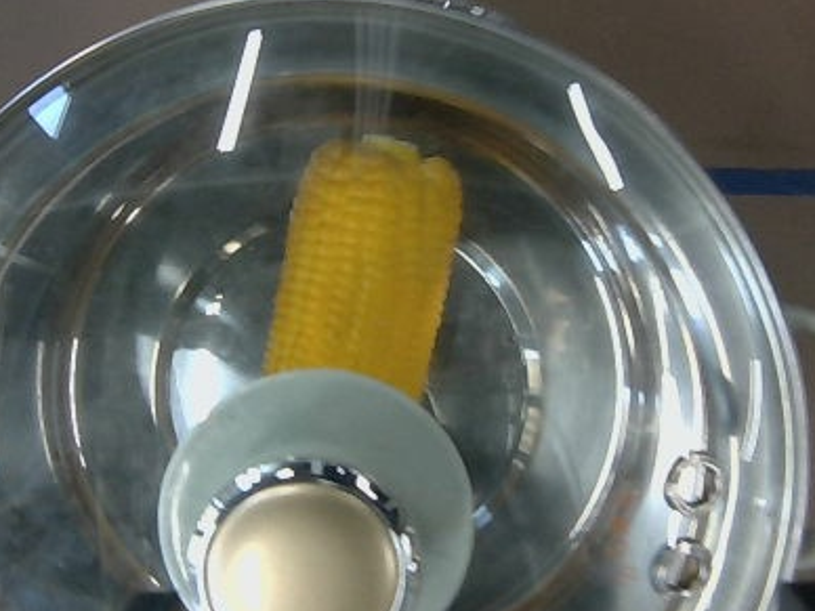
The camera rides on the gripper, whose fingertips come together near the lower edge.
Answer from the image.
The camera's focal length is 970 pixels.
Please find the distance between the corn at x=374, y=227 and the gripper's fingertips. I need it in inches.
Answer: It measures 5.2 inches.
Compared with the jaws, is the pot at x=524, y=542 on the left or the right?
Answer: The answer is right.
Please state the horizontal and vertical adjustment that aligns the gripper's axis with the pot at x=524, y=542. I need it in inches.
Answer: The gripper should go 1.2 inches right and 2.2 inches down.
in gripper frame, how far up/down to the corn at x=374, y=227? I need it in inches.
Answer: The gripper should go 2.1 inches up.
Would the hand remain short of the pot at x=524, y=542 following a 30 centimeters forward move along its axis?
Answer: no
